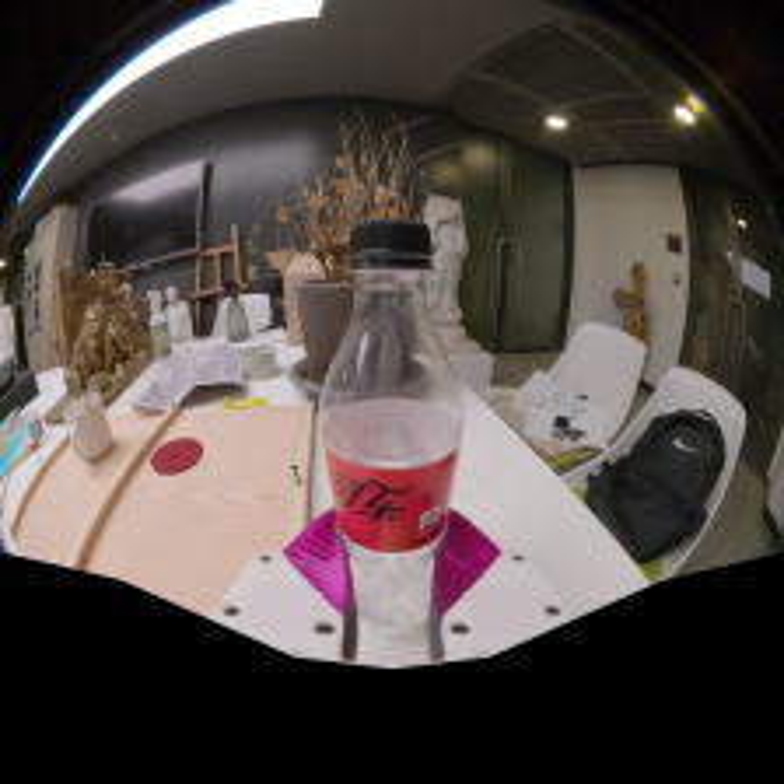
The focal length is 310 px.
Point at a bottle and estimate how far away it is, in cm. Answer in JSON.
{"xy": [390, 414], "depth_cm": 8.4}
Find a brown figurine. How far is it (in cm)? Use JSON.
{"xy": [631, 302], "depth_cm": 227.8}
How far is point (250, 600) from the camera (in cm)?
6.5
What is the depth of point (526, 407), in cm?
108.9
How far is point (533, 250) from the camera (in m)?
2.96
